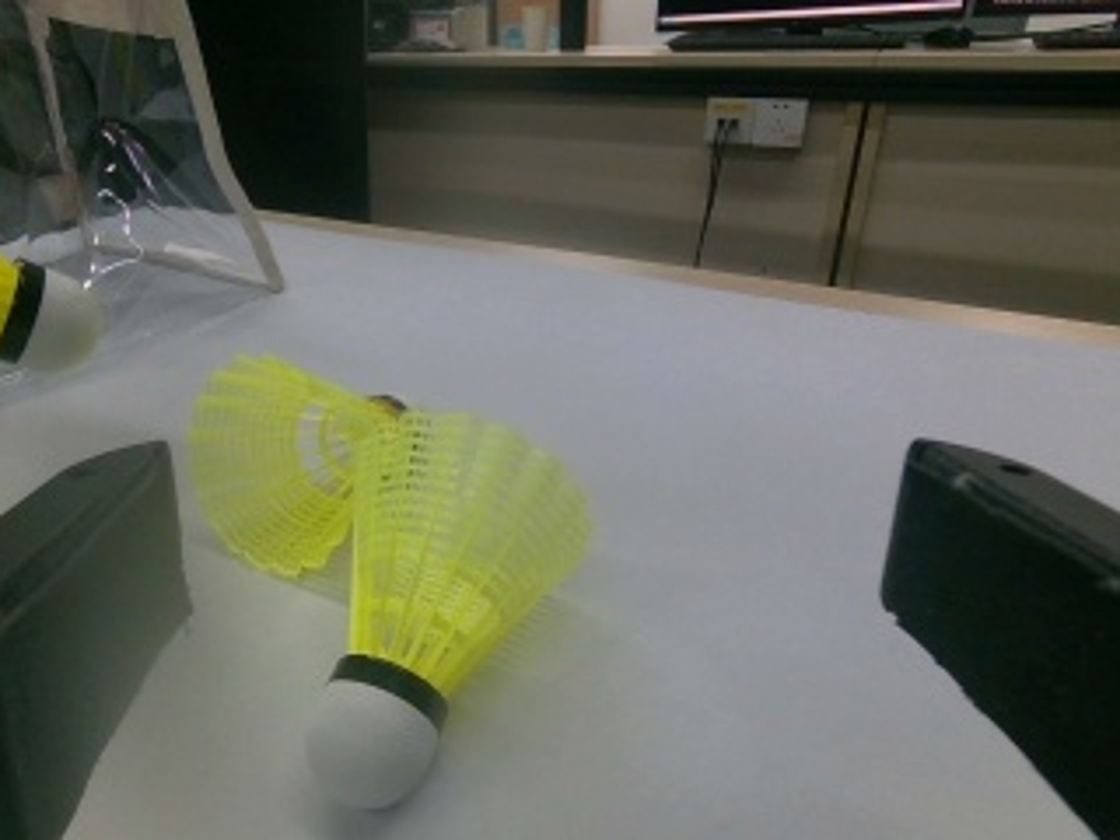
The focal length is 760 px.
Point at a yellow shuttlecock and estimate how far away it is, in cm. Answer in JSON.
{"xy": [474, 516], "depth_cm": 17.6}
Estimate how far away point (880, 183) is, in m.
1.327
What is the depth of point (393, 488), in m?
0.182
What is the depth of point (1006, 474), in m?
0.083
